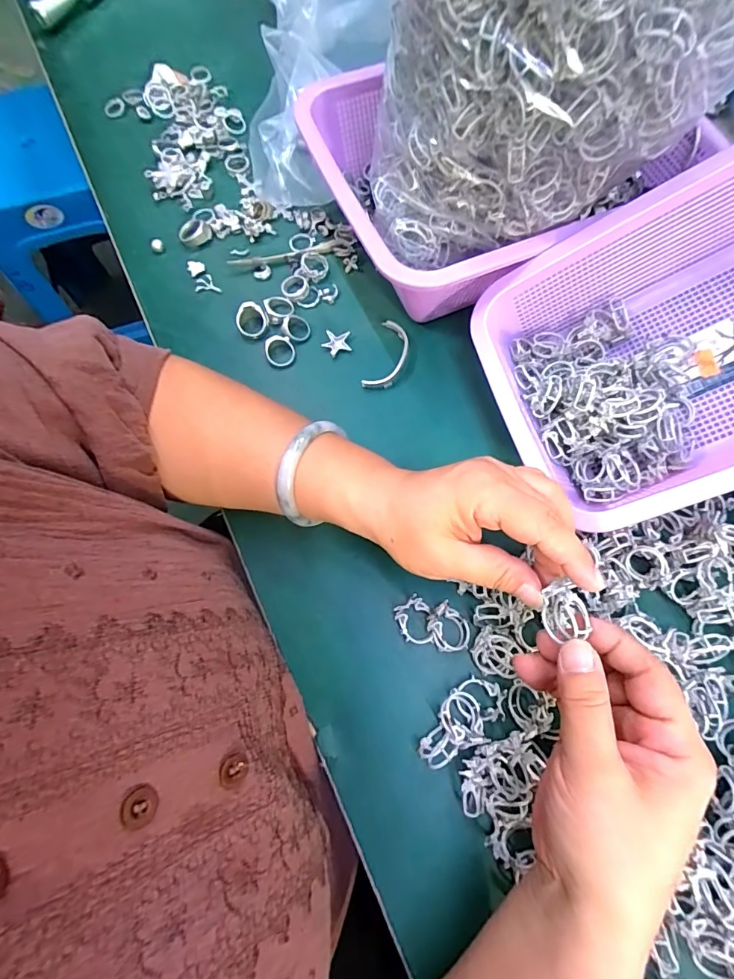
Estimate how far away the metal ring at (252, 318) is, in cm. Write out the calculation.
Opposite edges: (252, 301), (252, 339)
Real size ≈ 3.3 cm
Size in the image = 339 − 301 = 38 px
Focal length ≈ 440 px
Depth = focal length × real size / size in the image = 440 × 3.3 / 38 = 38.2 cm
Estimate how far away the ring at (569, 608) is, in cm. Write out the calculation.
Opposite edges: (562, 580), (562, 644)
Real size ≈ 3.2 cm
Size in the image = 644 − 580 = 64 px
Depth = focal length × real size / size in the image = 440 × 3.2 / 64 = 22.0 cm
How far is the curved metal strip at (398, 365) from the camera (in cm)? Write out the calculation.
Opposite edges: (397, 322), (372, 389)
Real size ≈ 5.9 cm
Size in the image = √((397 − 372)² + (389 − 322)²) = 72 px
Depth = focal length × real size / size in the image = 440 × 5.9 / 72 = 36.1 cm
